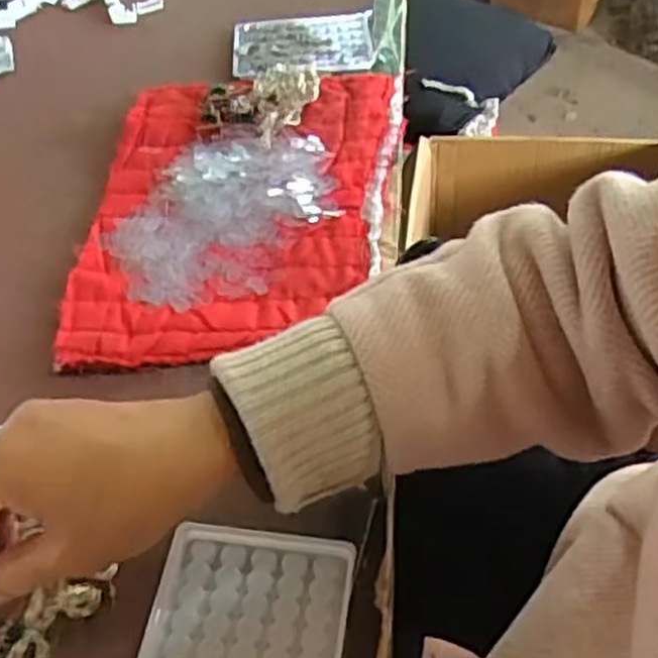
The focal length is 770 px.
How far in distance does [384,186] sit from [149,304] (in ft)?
0.638

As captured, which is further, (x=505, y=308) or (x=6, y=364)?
(x=6, y=364)

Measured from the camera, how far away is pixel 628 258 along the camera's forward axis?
310 mm

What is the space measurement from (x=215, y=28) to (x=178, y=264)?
0.337 m

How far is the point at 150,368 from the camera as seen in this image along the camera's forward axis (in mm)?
486

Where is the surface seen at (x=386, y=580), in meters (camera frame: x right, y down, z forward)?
(0.029, 0.126, 0.396)

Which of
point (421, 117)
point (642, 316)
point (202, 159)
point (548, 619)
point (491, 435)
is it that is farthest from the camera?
point (421, 117)

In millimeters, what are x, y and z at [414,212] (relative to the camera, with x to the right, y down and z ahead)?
(114, -156, 1022)

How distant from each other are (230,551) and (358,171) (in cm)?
30.3

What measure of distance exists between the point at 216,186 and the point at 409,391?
298 millimetres

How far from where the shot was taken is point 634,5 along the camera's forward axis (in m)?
1.960

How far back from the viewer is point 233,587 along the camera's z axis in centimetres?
39.1

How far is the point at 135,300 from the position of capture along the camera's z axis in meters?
0.515

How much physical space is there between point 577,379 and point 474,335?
0.058m

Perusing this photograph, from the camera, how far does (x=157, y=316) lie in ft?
1.661

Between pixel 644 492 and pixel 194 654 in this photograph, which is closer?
pixel 194 654

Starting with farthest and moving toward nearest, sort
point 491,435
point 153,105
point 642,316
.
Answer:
point 153,105 → point 491,435 → point 642,316

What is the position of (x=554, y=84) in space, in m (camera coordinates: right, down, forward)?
(0.542, -0.589, 1.813)

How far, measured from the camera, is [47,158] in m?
0.649

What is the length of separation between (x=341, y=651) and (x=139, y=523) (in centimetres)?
12.3

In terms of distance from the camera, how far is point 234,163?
59.1 cm

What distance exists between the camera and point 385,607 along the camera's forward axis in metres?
0.389

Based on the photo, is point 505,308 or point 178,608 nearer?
point 505,308
